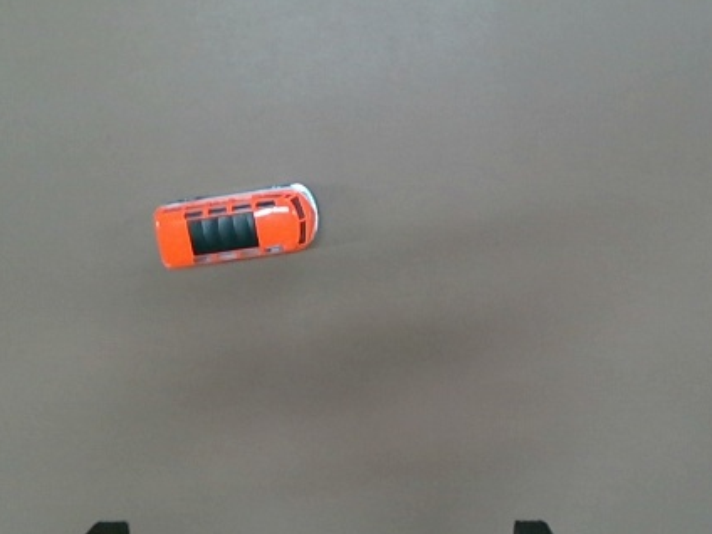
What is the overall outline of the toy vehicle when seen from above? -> A rounded rectangle
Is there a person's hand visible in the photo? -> No, there is no hand in view.
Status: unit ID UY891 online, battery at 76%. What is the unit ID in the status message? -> UY891
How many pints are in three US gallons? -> 24 pints
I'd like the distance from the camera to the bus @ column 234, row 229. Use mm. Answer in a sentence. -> The bus @ column 234, row 229 is at a depth of 492 millimetres.
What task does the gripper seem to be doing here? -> It seems to be hovering over a toy vehicle, perhaps getting ready to pick it up.
